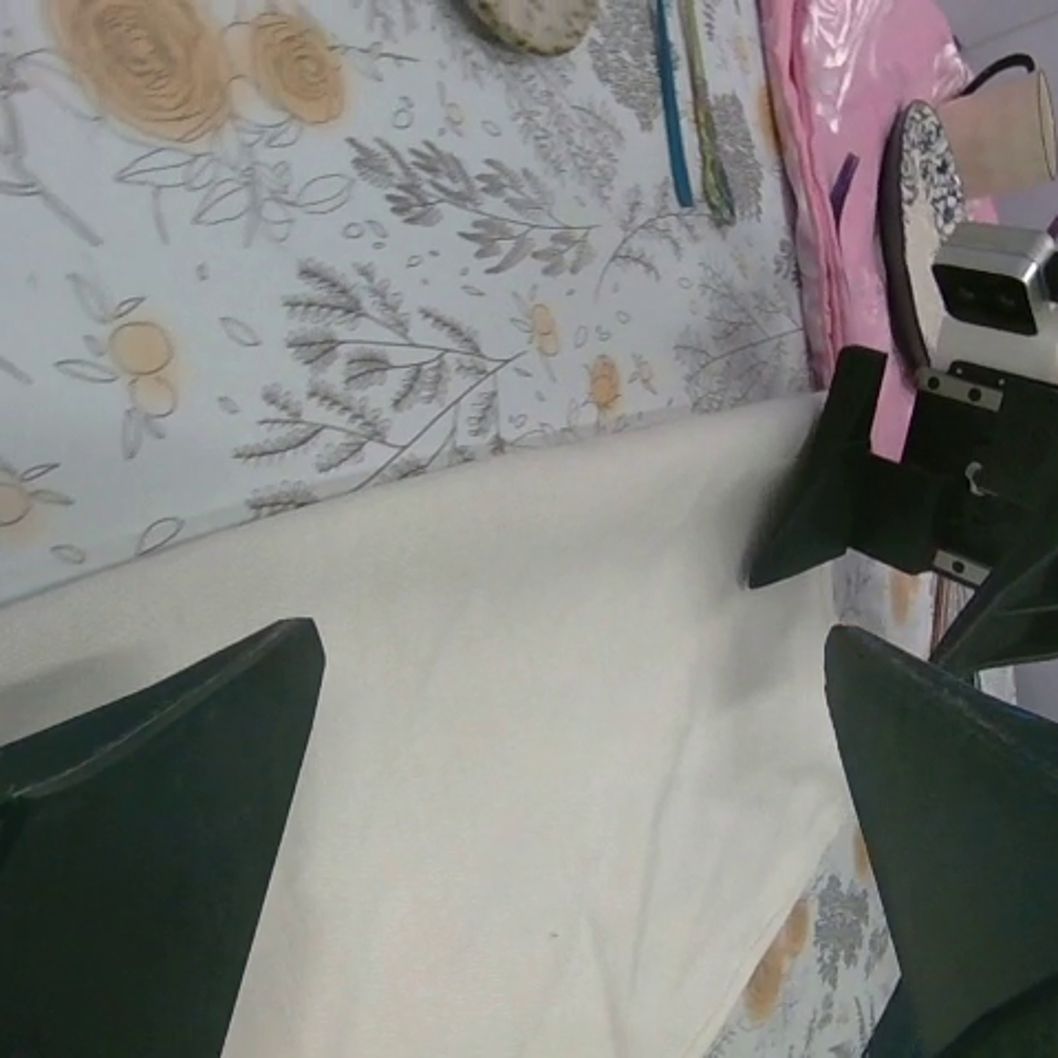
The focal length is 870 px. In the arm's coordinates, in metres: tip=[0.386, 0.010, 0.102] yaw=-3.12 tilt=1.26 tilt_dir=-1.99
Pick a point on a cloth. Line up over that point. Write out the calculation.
Cloth: at (574, 799)
Going straight down, the gripper lands at: (271, 647)
Offset right in the picture ≈ 0.118 m
Offset up in the picture ≈ -0.047 m
Picture right, in the arm's axes = (cos(yaw), sin(yaw)) = (cos(-3.12), sin(-3.12)) = (-1.000, -0.022)
Picture up, in the arm's axes = (-sin(yaw), cos(yaw)) = (0.022, -1.000)
Move = offset right · picture right + offset up · picture up = 0.118 · (-1.000, -0.022) + (-0.047) · (0.022, -1.000) = (-0.119, 0.044) m
Goal = tip + move = (0.386, 0.010) + (-0.119, 0.044) = (0.267, 0.054) m
Distance to move = √((-0.119)² + 0.044²) = 0.127 m
Already lined up (within 0.02 m)? 0.127 ≥ 0.02, so no
